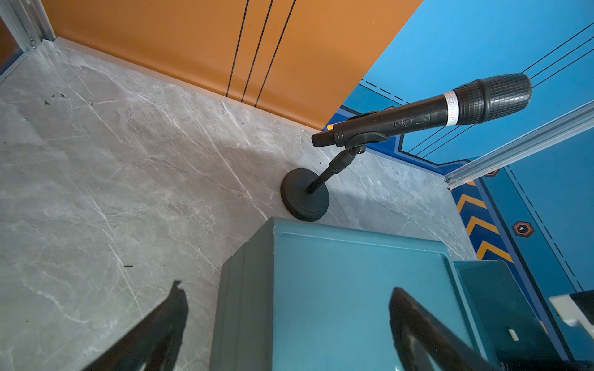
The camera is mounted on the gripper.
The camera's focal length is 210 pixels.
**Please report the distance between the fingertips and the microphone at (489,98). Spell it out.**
twenty-seven centimetres

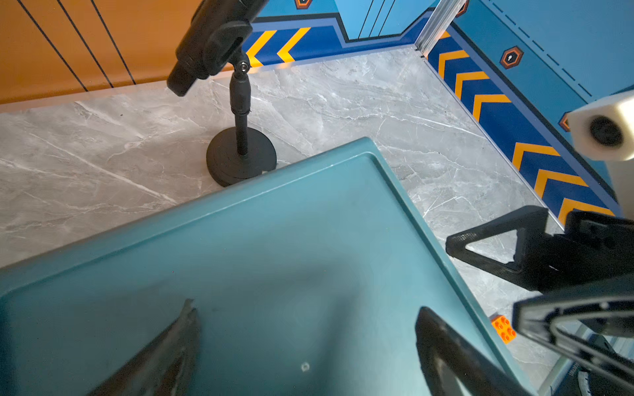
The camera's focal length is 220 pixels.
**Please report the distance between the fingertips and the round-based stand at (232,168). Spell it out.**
thirty centimetres

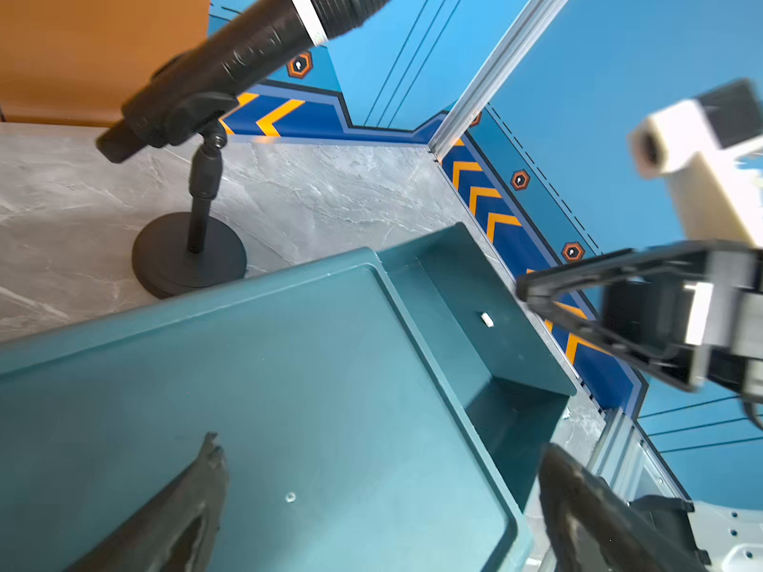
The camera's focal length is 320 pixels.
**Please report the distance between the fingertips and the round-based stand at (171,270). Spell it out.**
thirty-four centimetres

